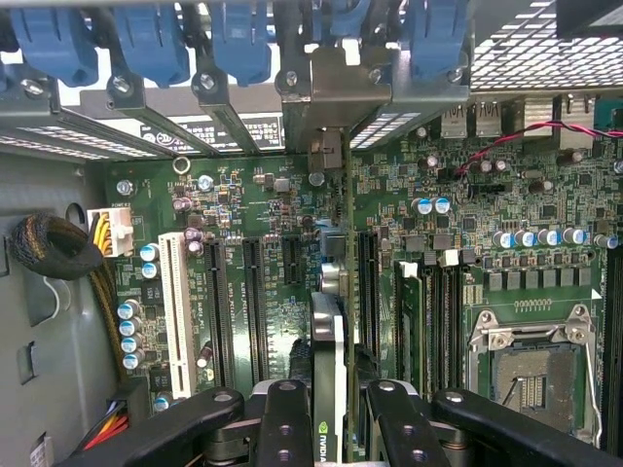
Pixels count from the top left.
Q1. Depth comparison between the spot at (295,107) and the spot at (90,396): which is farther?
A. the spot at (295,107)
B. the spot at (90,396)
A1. B.

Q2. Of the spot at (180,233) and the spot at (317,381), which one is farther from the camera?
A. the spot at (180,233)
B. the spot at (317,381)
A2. A.

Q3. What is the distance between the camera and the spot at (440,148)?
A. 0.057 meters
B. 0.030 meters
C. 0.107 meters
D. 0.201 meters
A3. D.

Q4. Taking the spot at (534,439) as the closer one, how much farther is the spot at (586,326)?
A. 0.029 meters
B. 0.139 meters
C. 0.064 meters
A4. B.

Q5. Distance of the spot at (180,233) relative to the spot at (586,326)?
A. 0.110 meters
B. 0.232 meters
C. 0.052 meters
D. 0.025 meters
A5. B.

